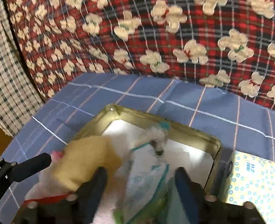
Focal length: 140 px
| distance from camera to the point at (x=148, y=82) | 36.6 cm |
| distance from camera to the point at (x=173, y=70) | 33.4 cm |
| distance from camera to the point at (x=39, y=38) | 50.1 cm |
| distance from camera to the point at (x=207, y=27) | 21.3 cm |
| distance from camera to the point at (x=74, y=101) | 37.6 cm |
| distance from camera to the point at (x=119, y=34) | 31.6 cm |
